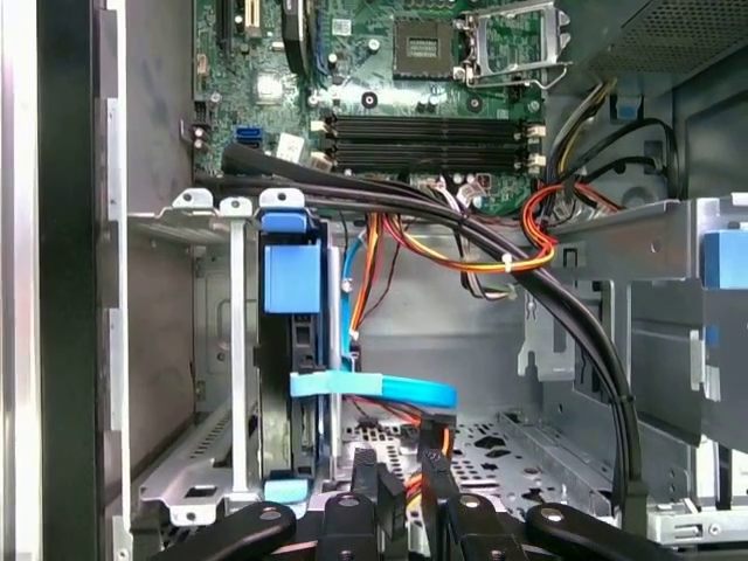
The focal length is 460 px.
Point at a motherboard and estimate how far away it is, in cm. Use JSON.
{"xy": [341, 87], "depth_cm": 32.1}
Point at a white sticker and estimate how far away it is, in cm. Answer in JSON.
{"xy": [341, 26], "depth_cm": 32.2}
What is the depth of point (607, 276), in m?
0.253
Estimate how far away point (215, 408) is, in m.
0.326
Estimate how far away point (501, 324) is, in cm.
34.8
